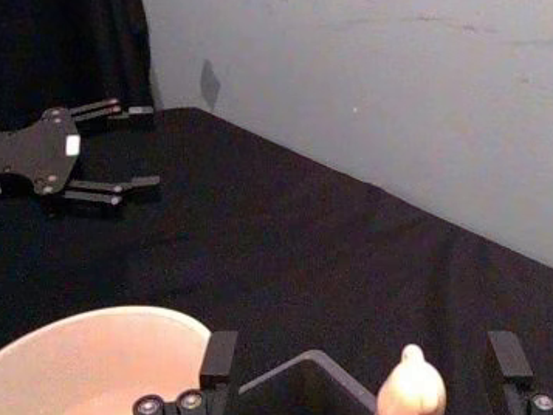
Comparing pixel (459, 98) with the spoon handle at (406, 406), the nearer to the camera is the spoon handle at (406, 406).
Comparing pixel (279, 284) with pixel (130, 245), the nearer to the camera is pixel (279, 284).
Comparing pixel (309, 394) with pixel (456, 401), the nearer to the camera is pixel (309, 394).
Comparing pixel (384, 285) with pixel (109, 322), the nearer to the camera is pixel (109, 322).
